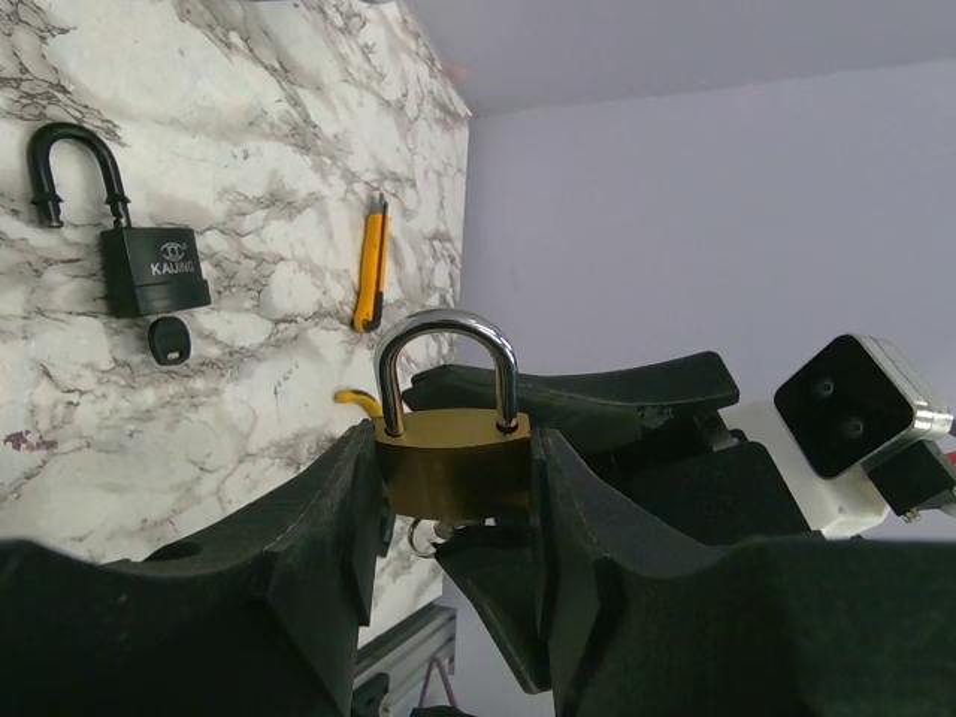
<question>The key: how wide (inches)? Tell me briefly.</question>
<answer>0.9 inches wide.</answer>
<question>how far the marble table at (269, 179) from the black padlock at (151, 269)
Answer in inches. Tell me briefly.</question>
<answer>Approximately 6.3 inches.</answer>
